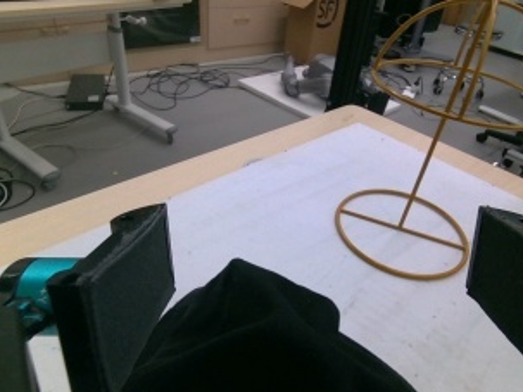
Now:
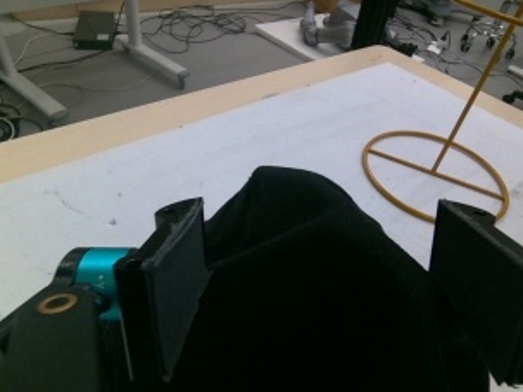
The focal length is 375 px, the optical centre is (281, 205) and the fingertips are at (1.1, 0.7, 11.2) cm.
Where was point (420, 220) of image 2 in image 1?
[390, 275]
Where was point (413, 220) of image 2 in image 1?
[383, 275]
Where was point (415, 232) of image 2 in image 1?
[385, 287]
